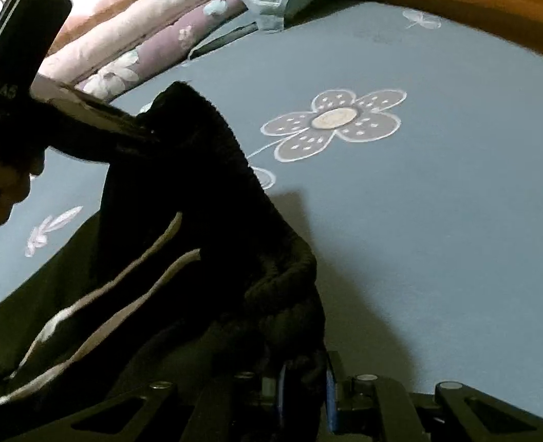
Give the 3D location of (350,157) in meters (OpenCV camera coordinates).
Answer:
(0.067, -0.056, 0.326)

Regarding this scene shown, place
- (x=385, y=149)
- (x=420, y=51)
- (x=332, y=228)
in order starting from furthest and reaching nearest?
(x=420, y=51)
(x=385, y=149)
(x=332, y=228)

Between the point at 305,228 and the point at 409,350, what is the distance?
0.125 m

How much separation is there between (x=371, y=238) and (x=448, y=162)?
9.8 cm

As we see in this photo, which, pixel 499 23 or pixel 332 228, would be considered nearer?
pixel 332 228

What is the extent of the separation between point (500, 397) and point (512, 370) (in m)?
0.016

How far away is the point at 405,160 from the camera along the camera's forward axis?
29.6cm

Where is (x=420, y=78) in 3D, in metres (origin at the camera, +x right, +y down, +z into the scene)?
(0.167, -0.169, 0.397)

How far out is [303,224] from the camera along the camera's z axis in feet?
0.926

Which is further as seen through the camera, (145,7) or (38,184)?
(145,7)

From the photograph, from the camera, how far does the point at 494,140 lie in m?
0.278

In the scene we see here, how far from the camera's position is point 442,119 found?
323mm

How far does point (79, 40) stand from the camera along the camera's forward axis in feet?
2.706

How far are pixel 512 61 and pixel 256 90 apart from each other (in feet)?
1.131

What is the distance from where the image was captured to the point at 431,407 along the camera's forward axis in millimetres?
77

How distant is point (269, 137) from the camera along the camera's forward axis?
403 millimetres

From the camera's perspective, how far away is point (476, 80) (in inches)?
14.24

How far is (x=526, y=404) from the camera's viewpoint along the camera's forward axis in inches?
5.23

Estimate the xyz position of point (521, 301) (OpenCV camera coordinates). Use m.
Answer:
(0.136, 0.041, 0.172)

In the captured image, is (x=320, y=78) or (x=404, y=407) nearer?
(x=404, y=407)

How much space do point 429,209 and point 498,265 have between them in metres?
0.067

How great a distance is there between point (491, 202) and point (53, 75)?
0.985 m

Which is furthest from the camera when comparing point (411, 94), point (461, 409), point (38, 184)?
point (38, 184)
